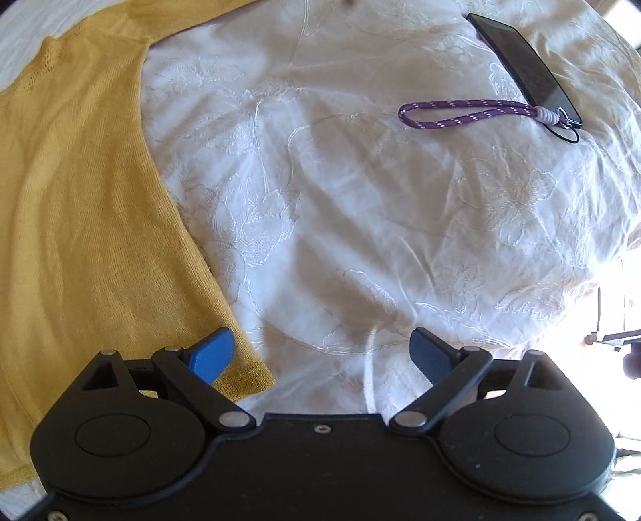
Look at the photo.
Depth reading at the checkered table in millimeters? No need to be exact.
I don't see the checkered table anywhere in the frame.
Guess how far the point at (175, 372) is from the lens. I need it in millimeters. No need to be exact.
74mm.
When you look at this picture and think about how far things are from the camera, which would you say is nearer, the point at (317, 380) or the dark phone?
Closer: the point at (317, 380)
